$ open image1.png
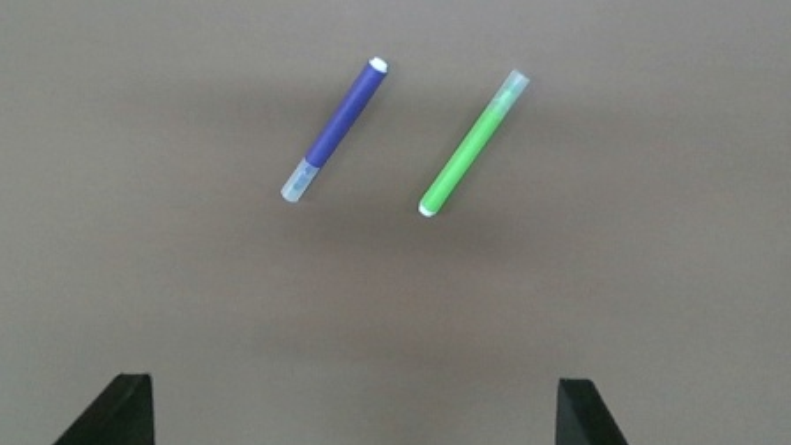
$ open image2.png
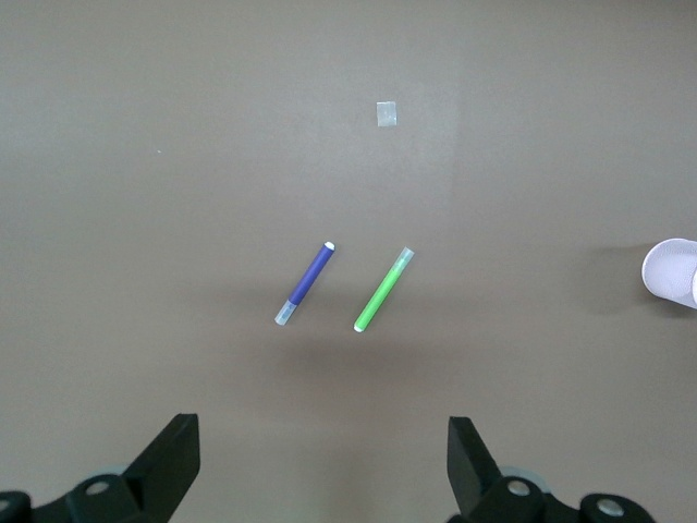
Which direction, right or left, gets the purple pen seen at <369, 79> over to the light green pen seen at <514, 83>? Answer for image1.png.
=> right
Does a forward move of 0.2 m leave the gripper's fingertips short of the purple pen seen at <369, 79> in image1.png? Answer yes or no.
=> Yes.
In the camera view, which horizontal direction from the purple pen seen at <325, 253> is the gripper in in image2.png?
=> right
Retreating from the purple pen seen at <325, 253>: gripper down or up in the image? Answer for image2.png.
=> down
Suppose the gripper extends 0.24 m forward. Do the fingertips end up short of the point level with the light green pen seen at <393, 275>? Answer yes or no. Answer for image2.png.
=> Yes.
